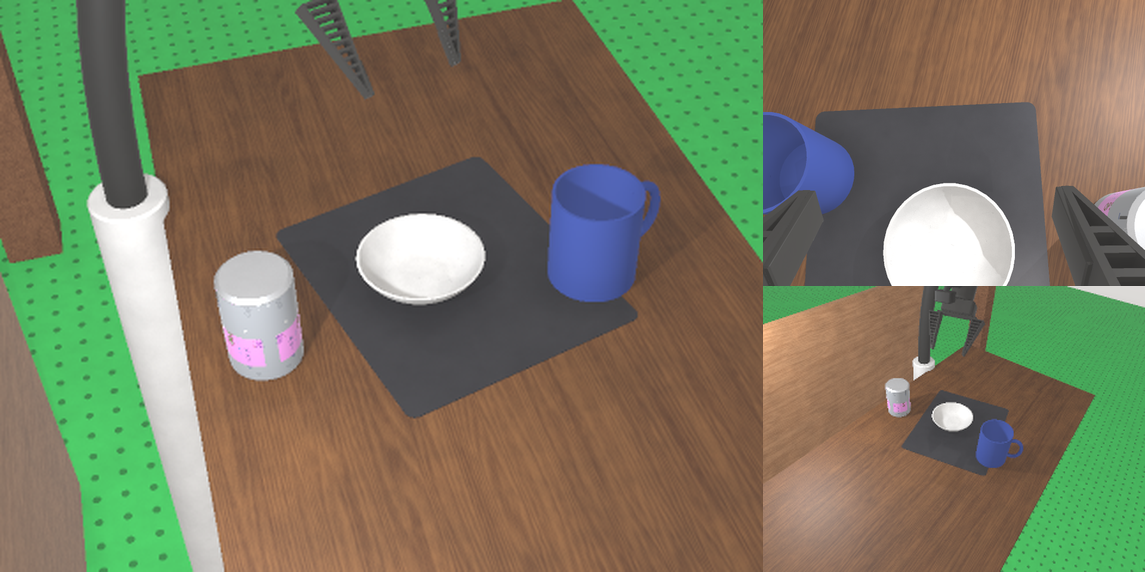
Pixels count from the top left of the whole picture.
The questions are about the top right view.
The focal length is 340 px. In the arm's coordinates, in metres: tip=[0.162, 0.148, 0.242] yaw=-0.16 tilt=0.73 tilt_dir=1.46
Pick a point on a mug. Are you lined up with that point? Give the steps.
Mug: pixel (777, 165)
Spot straight below the gripper: (966, 213)
Gap right in the picture ≈ -0.217 m
Gap up in the picture ≈ 0.058 m
Picture right, in the arm's axes = (cos(yaw), sin(yaw)) = (cos(-0.16), sin(-0.16)) = (0.987, -0.159)
Picture up, in the arm's axes = (-sin(yaw), cos(yaw)) = (0.159, 0.987)
Move = gap right * picture right + gap up * picture up = -0.217 * (0.987, -0.159) + 0.058 * (0.159, 0.987) = (-0.205, 0.092) m
Goal = tip + move = (0.162, 0.148) + (-0.205, 0.092) = (-0.043, 0.240) m
Distance to move = sqrt((-0.205)^2 + 0.092^2) = 0.225 m
Lined up (within 0.02 m)? 0.225 >= 0.02, so no
